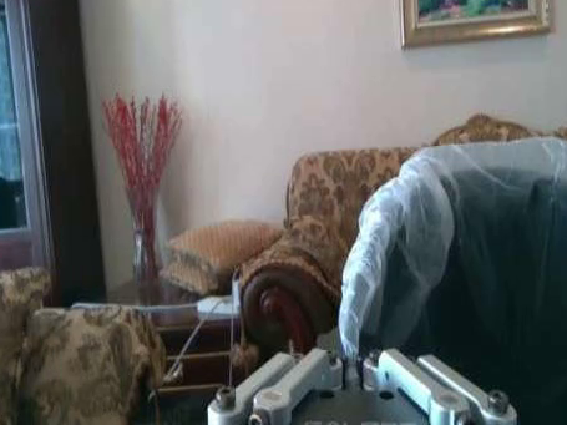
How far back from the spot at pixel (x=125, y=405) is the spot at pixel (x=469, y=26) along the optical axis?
Approximately 1.20 metres.
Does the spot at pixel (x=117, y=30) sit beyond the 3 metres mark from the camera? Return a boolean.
False
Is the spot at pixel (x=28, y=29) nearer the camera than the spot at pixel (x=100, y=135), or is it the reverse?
The spot at pixel (x=28, y=29).
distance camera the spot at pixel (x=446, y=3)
Approximately 2.10 metres.
